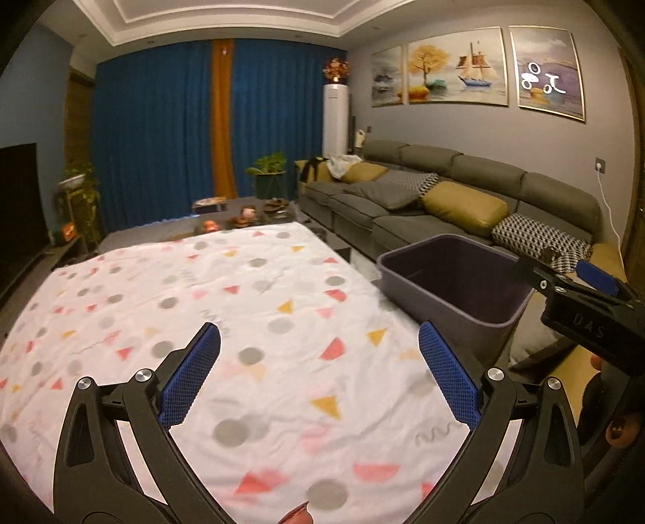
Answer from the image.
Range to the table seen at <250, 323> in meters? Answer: 0.31
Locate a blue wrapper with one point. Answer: can't see any blue wrapper
